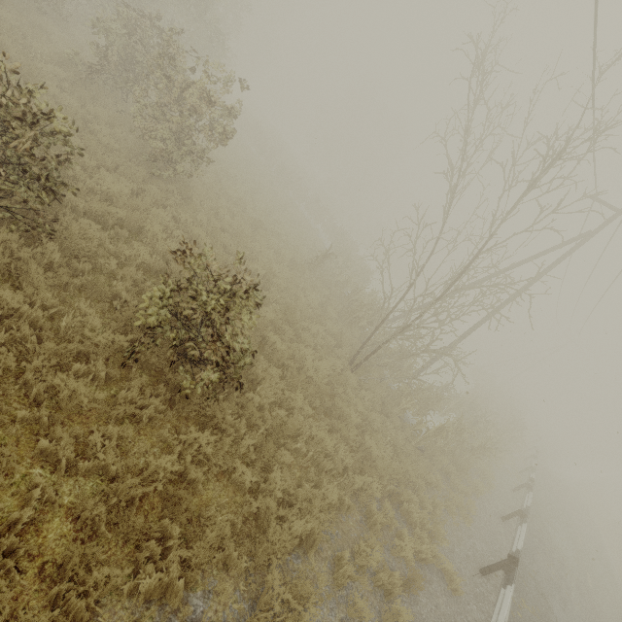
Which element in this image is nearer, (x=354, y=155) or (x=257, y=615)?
(x=257, y=615)

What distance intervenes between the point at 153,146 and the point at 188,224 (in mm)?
2472

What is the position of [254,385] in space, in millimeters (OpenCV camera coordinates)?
(-1370, 1791, 7492)

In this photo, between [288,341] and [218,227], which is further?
[218,227]

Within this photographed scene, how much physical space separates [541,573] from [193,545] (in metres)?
14.4

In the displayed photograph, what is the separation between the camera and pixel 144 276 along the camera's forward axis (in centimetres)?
704

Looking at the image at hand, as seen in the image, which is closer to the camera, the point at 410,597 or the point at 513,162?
the point at 410,597

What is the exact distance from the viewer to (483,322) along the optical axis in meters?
15.7

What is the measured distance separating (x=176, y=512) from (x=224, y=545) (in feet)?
2.63

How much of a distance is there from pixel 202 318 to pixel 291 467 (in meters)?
3.64

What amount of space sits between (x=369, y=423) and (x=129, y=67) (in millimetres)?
15517

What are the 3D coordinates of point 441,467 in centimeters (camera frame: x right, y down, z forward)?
(509, 612, 1212)

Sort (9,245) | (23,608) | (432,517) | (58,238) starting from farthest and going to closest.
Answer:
1. (432,517)
2. (58,238)
3. (9,245)
4. (23,608)

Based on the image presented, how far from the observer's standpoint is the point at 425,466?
9820 mm

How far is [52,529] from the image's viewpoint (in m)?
3.51

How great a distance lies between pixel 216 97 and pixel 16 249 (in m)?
6.99

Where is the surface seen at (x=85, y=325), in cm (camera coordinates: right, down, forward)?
(-393, 24, 540)

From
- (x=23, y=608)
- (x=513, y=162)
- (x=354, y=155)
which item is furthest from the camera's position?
(x=354, y=155)

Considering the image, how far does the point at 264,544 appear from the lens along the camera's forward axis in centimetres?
456

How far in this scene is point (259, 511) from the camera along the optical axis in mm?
5223

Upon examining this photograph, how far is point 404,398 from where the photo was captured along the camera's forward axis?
1161 centimetres

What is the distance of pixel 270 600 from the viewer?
4.48m
